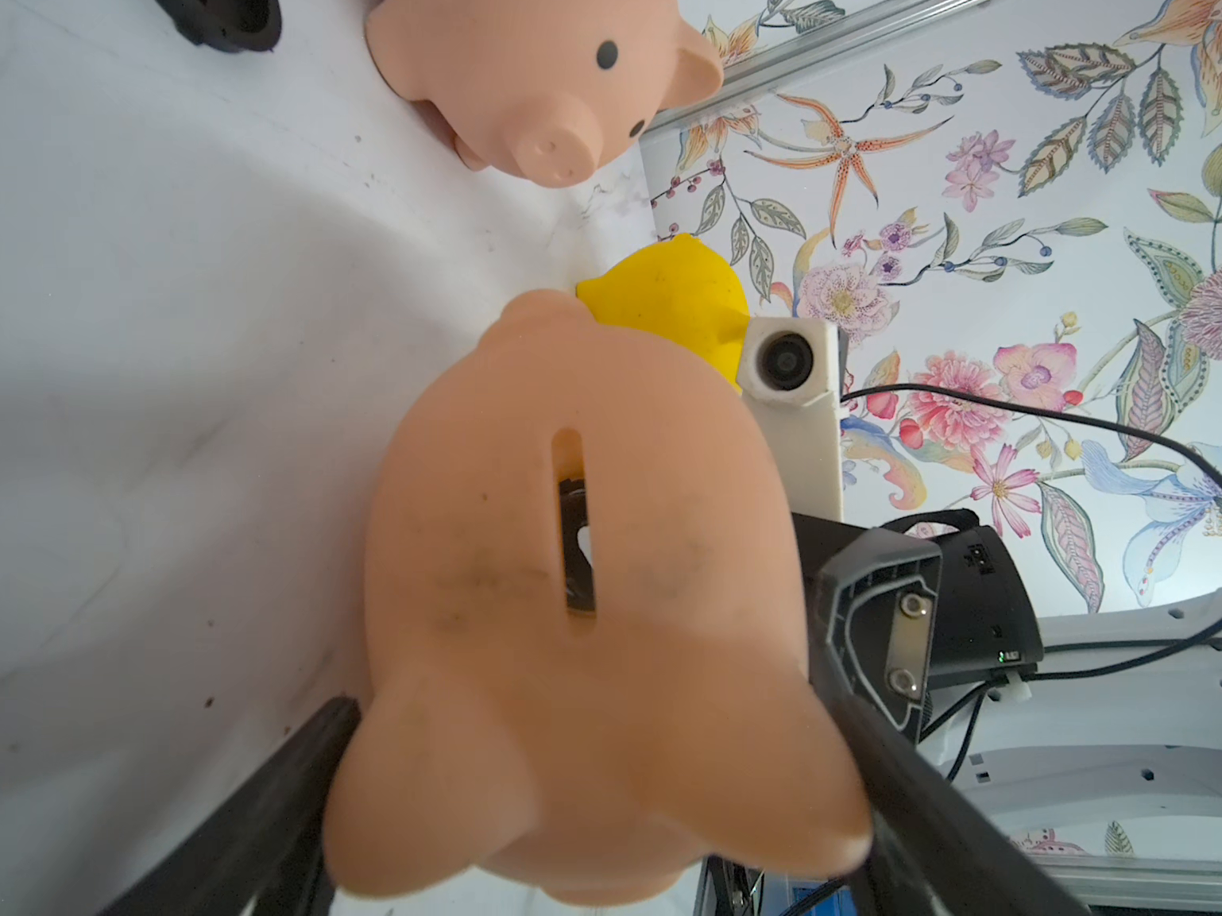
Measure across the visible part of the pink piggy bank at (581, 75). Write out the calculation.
Real size ≈ 12.4 cm
Endpoints: (382, 75), (722, 75)
Size in pixels = 722 − 382 = 340 px
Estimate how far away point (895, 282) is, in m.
0.722
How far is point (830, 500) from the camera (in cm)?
20.1
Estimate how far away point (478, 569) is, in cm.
8.7
